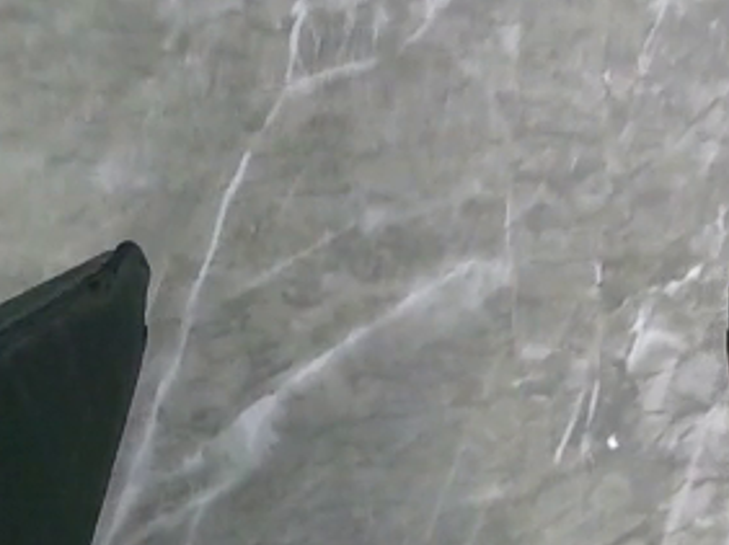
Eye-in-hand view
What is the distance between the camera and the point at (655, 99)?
0.339 m

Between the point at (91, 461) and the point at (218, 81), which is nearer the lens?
the point at (91, 461)

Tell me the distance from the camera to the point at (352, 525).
0.298 m

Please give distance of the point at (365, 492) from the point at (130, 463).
0.067 m

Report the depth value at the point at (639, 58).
0.336 m

